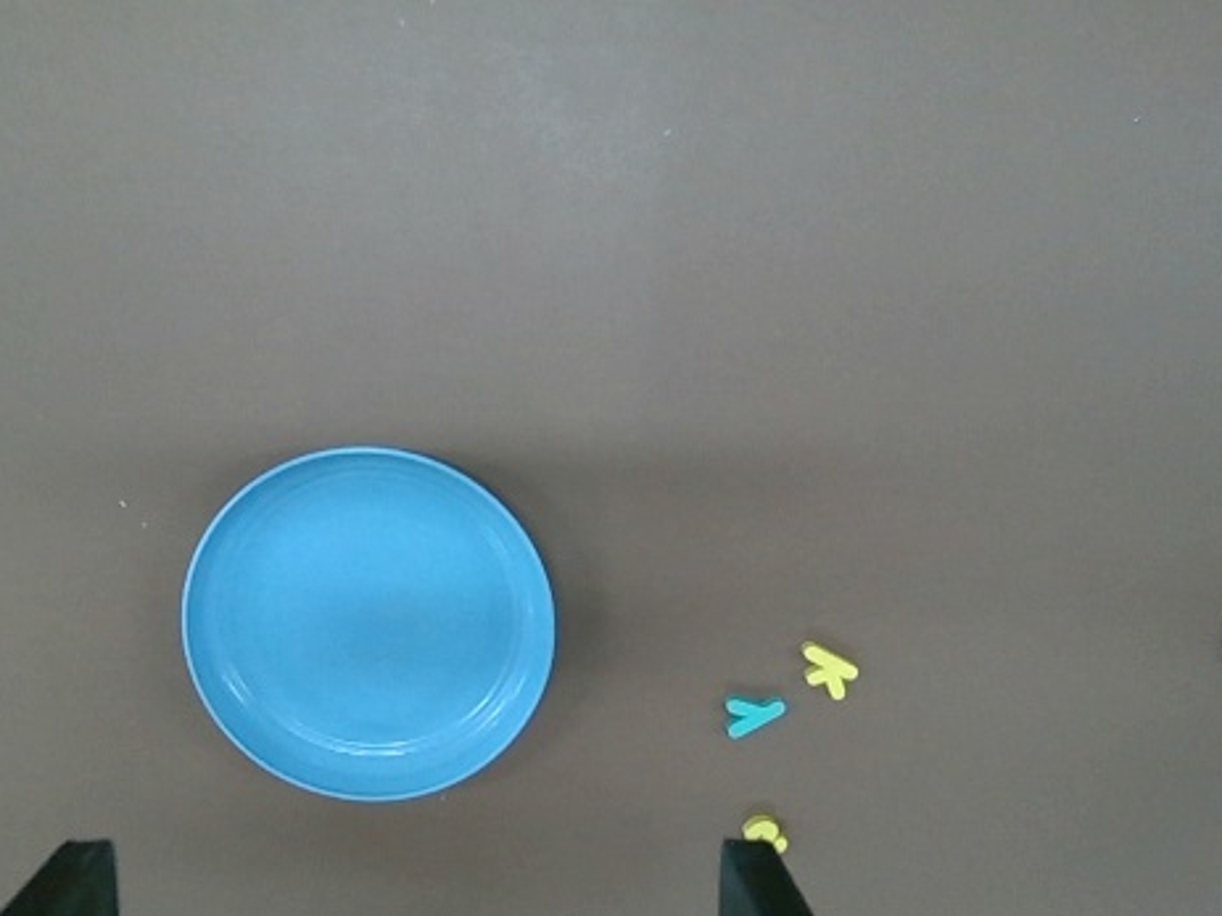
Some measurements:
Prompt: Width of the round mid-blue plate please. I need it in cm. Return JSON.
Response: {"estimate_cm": 19.7}

